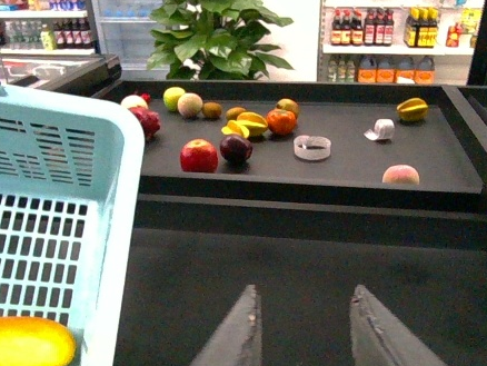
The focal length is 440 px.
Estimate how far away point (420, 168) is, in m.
1.109
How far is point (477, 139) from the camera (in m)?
1.117
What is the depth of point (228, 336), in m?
0.079
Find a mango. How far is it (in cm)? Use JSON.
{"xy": [12, 346], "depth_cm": 42.9}
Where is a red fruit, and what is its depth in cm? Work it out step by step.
Location: (198, 155)
Opposite edges: (180, 155), (217, 155)
Apparent size = 217 - 180 = 37 px
Physical size: about 9.0 cm
Depth = focal length * physical size / apparent size = 440 * 9.0 / 37 = 107.0 cm
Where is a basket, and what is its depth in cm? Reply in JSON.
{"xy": [20, 177], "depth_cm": 50.0}
